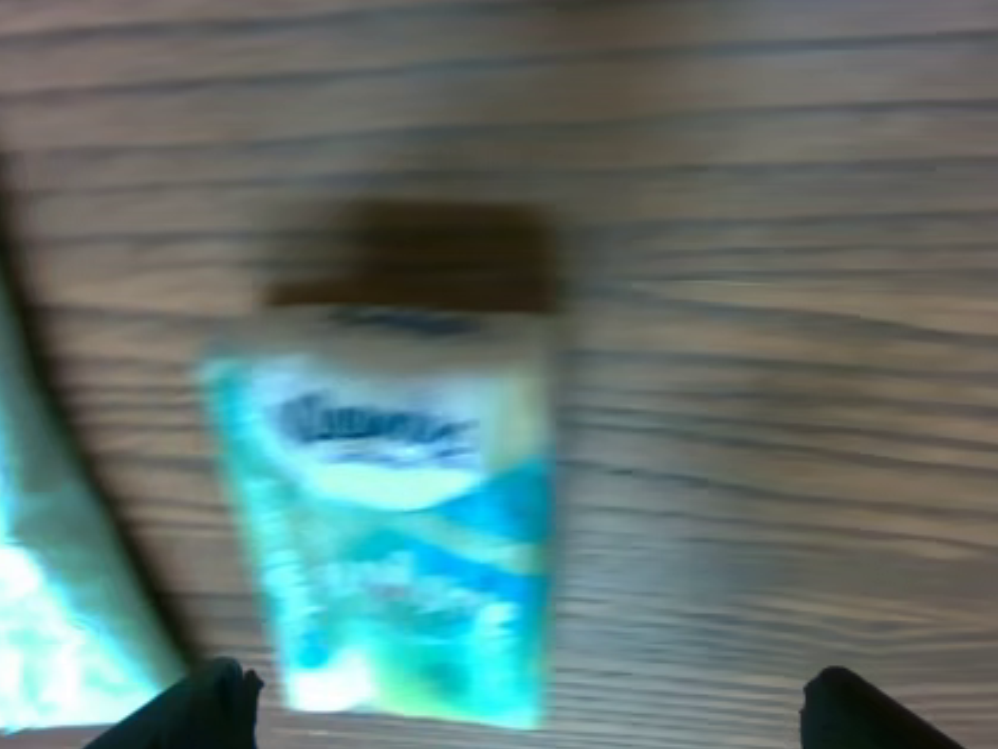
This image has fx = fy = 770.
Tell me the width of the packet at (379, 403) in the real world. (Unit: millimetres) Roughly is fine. My estimate is 50 mm.
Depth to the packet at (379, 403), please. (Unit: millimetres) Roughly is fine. Roughly 111 mm.
